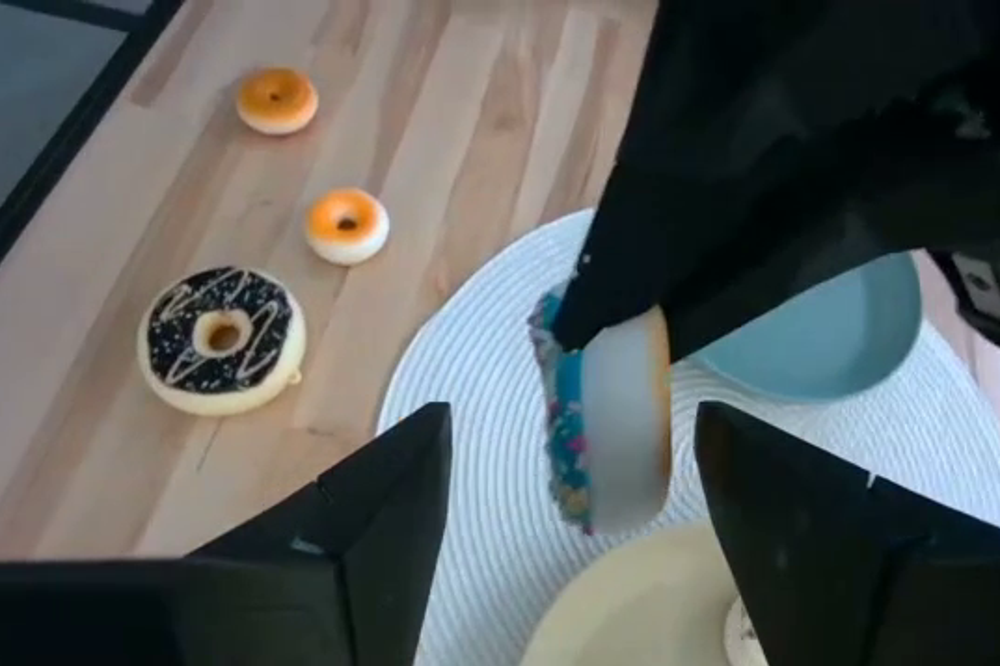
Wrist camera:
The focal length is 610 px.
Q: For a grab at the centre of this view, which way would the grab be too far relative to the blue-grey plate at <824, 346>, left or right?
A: Left.
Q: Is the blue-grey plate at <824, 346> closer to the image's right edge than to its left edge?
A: Yes.
